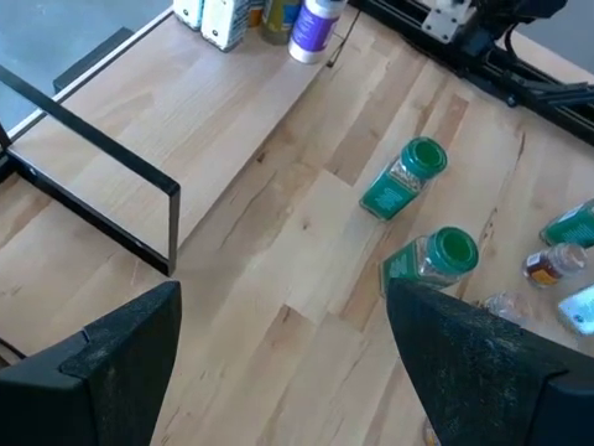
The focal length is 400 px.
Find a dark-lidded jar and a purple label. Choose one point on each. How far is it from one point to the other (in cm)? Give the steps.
Dark-lidded jar: pixel (418, 165), depth ≈ 40.1 cm
Purple label: pixel (313, 26), depth ≈ 47.1 cm
Difference across the image ≈ 19.8 cm
Depth difference = 47.1 - 40.1 = 7.0 cm
Straight-line distance = √(difference across the image² + depth difference²) = √(19.8² + 7.0²) = 21.0 cm
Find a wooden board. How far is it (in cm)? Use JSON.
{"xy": [288, 376], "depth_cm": 39.3}
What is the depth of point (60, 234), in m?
0.41
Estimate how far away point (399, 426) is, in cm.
39.1
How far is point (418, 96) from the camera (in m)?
0.60
